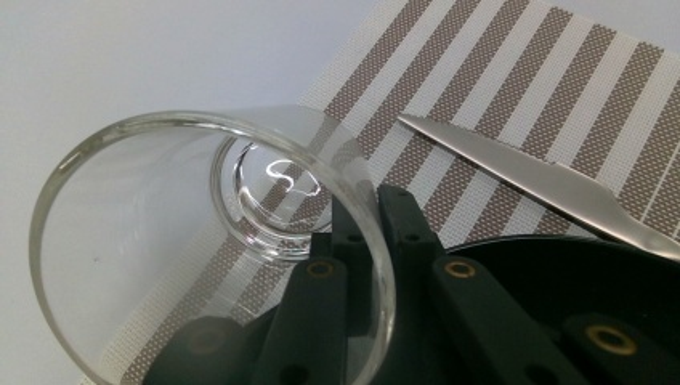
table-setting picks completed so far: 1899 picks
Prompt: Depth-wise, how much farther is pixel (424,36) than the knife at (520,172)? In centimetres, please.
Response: 3

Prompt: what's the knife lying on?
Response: a striped placemat

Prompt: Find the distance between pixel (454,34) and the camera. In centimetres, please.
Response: 19

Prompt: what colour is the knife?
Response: The knife is silver.

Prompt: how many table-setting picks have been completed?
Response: 1899 picks

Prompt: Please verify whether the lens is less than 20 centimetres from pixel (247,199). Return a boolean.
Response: True

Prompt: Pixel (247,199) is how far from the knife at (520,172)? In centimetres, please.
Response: 13

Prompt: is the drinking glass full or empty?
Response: The glass is empty.

